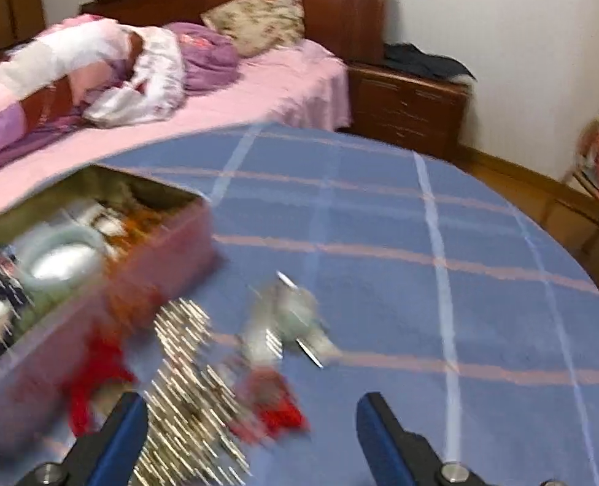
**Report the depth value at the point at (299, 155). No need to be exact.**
0.37 m

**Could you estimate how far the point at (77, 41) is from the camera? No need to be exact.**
0.78 m

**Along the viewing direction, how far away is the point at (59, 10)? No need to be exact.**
2.13 m

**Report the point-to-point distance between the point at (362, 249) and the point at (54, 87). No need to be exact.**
0.92 m

